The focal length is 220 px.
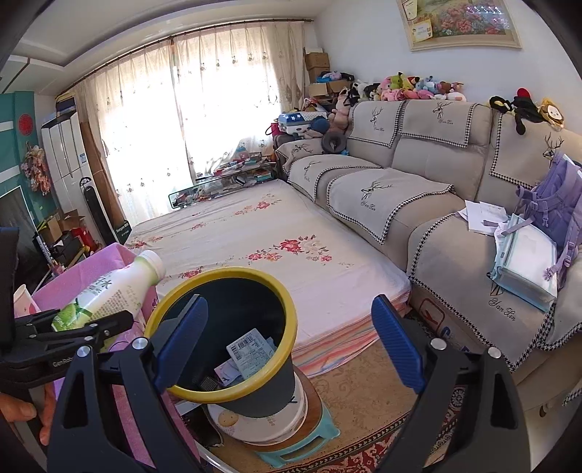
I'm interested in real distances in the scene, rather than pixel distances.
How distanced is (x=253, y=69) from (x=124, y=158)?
1887 mm

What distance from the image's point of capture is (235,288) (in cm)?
37.3

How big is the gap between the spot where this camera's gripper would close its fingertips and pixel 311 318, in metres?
0.73

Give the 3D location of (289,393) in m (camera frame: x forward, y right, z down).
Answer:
(0.362, 0.002, 0.305)

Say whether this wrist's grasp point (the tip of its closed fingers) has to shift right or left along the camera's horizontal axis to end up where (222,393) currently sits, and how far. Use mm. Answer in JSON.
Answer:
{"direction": "left", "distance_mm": 71}

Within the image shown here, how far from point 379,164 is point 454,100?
0.81m

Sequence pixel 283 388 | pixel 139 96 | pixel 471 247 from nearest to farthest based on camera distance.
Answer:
pixel 283 388, pixel 471 247, pixel 139 96

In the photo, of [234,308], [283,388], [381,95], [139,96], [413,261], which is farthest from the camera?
[139,96]

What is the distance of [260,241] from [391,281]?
2.626ft

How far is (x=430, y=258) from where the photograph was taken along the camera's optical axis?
0.69 m

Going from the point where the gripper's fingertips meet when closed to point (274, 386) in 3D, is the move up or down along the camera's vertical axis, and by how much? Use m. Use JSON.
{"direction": "down", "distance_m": 0.189}

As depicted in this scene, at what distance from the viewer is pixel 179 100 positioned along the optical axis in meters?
2.02

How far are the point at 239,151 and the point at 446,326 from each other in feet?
8.76

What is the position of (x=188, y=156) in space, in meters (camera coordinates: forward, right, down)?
(2.400, -1.219, -0.995)

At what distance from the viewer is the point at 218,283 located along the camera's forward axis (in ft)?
1.21

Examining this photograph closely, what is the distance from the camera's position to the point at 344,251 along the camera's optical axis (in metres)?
1.13

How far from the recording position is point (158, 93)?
1.87 m

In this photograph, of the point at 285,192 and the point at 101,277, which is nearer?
the point at 101,277

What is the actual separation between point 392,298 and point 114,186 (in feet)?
9.83

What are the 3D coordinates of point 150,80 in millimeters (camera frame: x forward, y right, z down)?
(1739, -1611, -1842)

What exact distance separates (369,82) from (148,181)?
2.70 meters

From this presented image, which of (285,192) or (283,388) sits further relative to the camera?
(285,192)

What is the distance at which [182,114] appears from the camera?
2.12 metres

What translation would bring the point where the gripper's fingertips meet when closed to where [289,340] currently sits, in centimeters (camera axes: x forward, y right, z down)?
(11.1, 0.0, 8.1)

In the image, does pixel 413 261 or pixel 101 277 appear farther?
pixel 413 261

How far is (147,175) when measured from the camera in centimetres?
224.7

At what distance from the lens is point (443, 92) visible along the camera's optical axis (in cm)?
100.2
